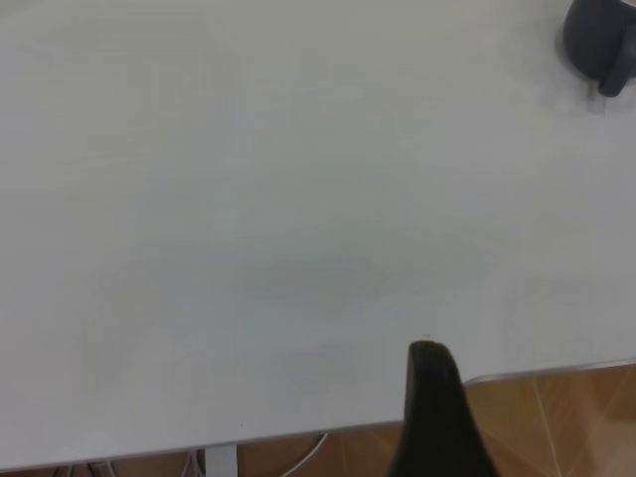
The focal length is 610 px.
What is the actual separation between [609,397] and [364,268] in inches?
35.61

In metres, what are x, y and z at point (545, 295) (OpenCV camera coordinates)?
(0.168, 0.038, 0.467)

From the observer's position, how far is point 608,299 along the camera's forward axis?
46.5cm

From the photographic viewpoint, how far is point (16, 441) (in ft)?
1.428

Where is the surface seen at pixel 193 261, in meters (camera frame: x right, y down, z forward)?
(-0.106, 0.013, 0.491)

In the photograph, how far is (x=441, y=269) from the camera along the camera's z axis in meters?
0.479

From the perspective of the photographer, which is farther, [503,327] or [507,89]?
[507,89]

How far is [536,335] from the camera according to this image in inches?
17.89

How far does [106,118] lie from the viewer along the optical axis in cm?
55.7

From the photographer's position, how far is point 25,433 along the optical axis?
0.437 meters

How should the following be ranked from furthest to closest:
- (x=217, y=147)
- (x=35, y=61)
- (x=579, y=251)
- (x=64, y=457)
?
(x=35, y=61), (x=217, y=147), (x=579, y=251), (x=64, y=457)

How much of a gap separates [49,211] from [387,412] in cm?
48.7

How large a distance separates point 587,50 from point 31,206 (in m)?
0.483

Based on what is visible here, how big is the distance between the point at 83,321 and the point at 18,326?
50 mm

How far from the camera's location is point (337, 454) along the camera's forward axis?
1.161m

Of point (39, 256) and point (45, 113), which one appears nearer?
point (39, 256)

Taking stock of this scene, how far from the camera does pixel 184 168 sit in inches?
20.89

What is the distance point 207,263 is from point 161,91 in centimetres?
18.5

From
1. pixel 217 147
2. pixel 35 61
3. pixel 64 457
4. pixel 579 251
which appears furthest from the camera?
pixel 35 61

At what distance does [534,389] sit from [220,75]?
0.900 m

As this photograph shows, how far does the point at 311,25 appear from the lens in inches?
23.51

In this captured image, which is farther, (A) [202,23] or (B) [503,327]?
(A) [202,23]

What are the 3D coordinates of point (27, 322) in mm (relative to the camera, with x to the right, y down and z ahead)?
(-229, 59, 474)
